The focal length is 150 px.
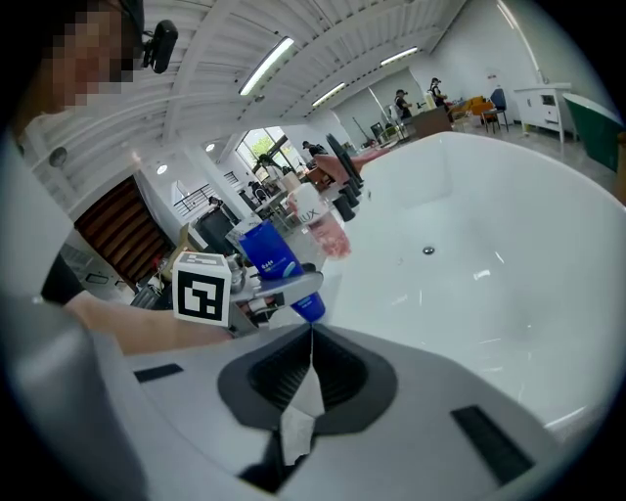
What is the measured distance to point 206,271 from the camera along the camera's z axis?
12.7cm

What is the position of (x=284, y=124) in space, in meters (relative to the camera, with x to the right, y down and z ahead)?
(-1.064, -4.300, 4.006)

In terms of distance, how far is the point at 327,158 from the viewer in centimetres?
127.4

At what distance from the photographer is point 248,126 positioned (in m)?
2.908

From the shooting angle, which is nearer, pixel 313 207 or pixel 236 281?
pixel 236 281

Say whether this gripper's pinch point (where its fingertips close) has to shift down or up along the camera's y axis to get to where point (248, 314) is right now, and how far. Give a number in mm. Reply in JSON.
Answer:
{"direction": "down", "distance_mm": 28}

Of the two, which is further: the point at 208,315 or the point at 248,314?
the point at 248,314

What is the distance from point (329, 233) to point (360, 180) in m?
0.588

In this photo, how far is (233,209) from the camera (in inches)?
96.42

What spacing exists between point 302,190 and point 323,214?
0.062 m

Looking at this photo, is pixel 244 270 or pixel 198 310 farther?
pixel 244 270

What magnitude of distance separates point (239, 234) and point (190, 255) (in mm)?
2078

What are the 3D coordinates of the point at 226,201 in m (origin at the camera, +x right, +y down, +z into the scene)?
(-1.623, -0.921, 2.358)

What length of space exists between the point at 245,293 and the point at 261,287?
21mm

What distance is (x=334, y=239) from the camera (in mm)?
307

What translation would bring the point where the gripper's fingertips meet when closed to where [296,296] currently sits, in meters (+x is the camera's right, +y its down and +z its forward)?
(-0.017, 0.005, 0.079)

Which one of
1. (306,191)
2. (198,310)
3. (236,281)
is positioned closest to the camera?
(198,310)

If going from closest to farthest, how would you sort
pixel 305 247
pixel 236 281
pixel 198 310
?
pixel 198 310, pixel 236 281, pixel 305 247

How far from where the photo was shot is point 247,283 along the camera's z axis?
18.1cm

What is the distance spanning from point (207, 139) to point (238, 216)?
5.843 feet

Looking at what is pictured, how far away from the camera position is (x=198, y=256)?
6.37 inches

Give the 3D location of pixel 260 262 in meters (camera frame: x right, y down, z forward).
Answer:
(-0.073, 0.015, 0.187)

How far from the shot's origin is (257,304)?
17.1 cm

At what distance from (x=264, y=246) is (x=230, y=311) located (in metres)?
0.088

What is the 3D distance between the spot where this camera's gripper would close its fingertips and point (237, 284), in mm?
100

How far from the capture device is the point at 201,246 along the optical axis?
6.675 ft
